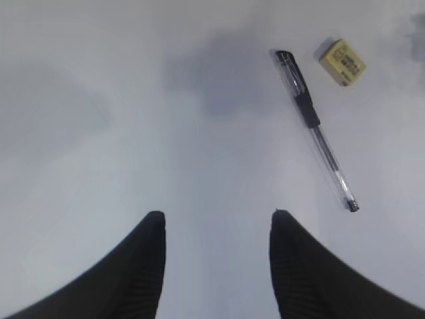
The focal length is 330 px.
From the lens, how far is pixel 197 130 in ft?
0.844

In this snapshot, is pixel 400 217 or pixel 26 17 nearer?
pixel 26 17

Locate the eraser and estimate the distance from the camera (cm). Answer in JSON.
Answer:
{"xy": [342, 61], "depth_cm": 26.4}

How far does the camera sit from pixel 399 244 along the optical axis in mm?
302

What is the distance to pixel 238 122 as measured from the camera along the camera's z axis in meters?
0.263

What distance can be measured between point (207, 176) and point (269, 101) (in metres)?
0.079

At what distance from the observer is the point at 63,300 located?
2.65 inches

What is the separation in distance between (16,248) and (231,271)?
0.539 ft

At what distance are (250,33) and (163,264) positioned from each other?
0.659 ft

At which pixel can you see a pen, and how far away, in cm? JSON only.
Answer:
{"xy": [316, 129], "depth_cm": 27.4}

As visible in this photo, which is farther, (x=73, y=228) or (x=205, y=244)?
(x=205, y=244)

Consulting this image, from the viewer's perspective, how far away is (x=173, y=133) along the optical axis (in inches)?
10.00

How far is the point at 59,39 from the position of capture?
23.3 centimetres

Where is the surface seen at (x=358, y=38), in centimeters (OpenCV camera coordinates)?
(12.3, -9.3, 27.8)

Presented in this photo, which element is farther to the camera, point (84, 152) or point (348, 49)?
point (348, 49)

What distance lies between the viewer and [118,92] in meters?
0.244

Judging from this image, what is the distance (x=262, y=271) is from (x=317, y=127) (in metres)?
0.130

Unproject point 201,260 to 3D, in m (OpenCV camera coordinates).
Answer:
(-0.009, 0.090, 0.266)

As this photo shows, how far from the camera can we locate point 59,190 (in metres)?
0.241
